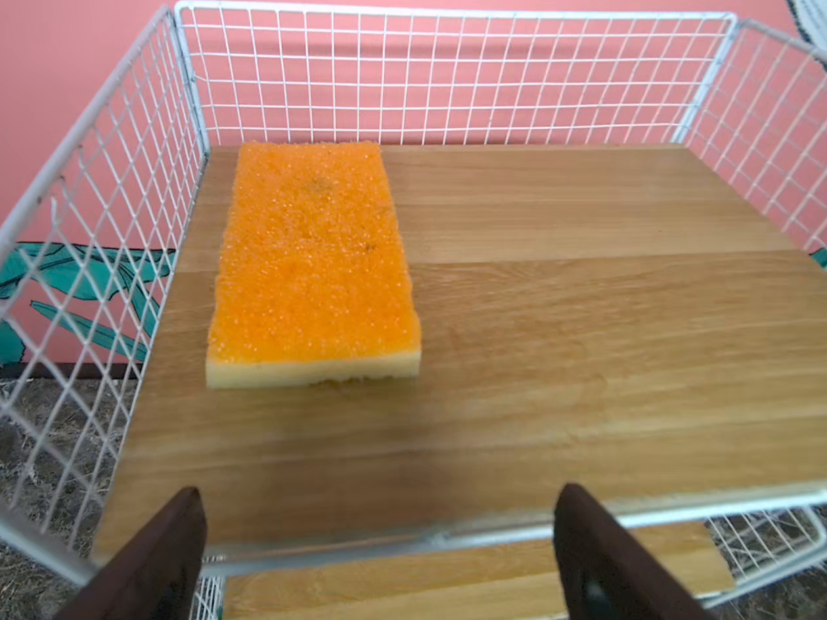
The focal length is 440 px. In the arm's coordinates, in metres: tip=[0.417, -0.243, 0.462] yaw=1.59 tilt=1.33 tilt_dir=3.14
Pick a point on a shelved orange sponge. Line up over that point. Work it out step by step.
Shelved orange sponge: at (313, 257)
Going straight down, the gripper lands at: (361, 567)
Error right in the picture ≈ -0.020 m
Error up in the picture ≈ 0.083 m
Picture right, in the arm's axes = (cos(yaw), sin(yaw)) = (cos(1.59), sin(1.59)) = (-0.019, 1.000)
Picture up, in the arm's axes = (-sin(yaw), cos(yaw)) = (-1.000, -0.019)
Move = error right × picture right + error up × picture up = -0.020 × (-0.019, 1.000) + 0.083 × (-1.000, -0.019) = (-0.083, -0.022) m
Goal = tip + move = (0.417, -0.243) + (-0.083, -0.022) = (0.334, -0.265) m
Distance to move = √((-0.083)² + (-0.022)²) = 0.086 m
Lined up to begin with (within 0.02 m)? 0.086 ≥ 0.02, so no
